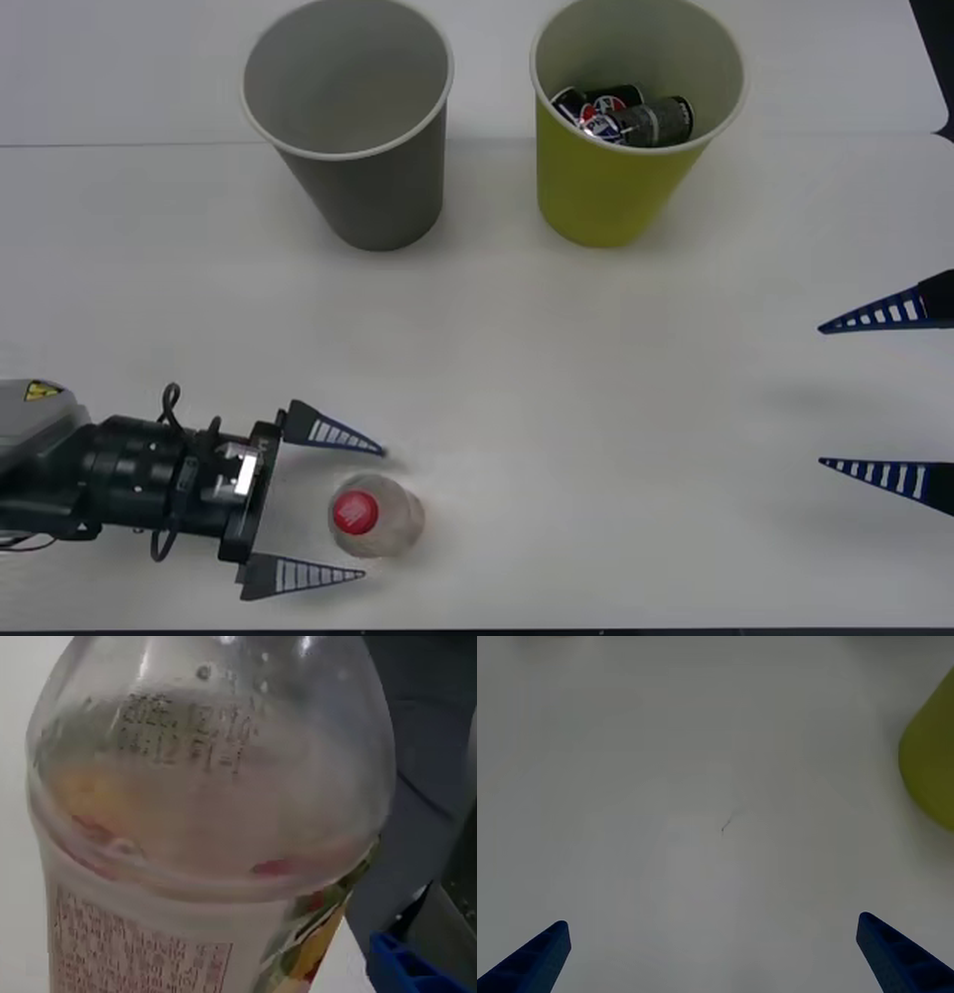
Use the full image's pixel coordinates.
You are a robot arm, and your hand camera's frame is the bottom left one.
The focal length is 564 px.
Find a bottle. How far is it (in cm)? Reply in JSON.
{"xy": [207, 909], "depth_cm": 8.6}
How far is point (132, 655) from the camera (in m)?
0.078
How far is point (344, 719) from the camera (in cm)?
8.2
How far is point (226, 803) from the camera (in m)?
0.078
